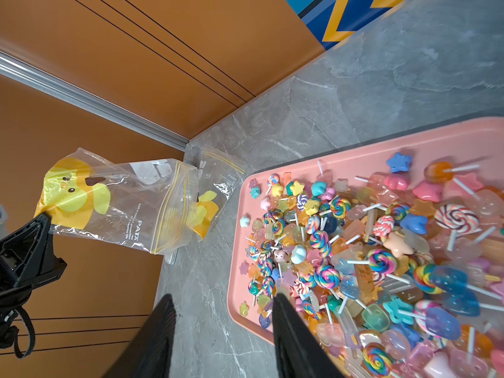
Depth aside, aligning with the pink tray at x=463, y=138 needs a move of 0.248 m right and 0.030 m up.
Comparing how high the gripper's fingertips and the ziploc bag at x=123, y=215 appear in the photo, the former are lower.
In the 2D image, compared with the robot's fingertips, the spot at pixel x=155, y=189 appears higher.
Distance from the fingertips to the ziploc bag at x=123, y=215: 0.303 m.
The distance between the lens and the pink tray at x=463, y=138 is 0.219 m.
